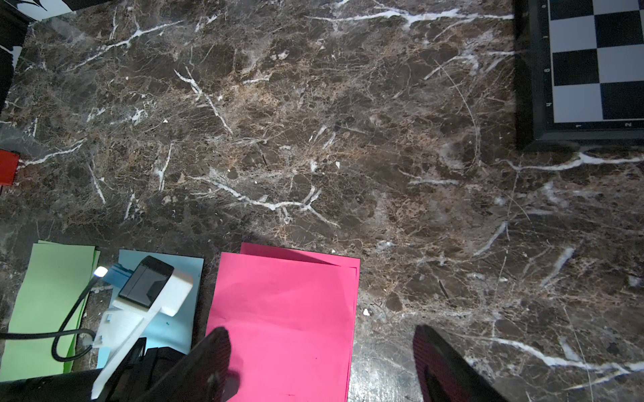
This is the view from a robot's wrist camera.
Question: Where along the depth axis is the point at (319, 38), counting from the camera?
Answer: 31.1 cm

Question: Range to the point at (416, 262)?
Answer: 23.4 cm

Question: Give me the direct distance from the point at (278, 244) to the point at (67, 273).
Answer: 35.5 cm

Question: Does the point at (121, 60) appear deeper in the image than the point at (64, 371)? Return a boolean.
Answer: true

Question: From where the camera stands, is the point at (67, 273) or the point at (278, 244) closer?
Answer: the point at (278, 244)

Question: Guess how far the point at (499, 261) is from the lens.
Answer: 21.6 cm

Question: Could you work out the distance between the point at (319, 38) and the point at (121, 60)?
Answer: 37.5 cm

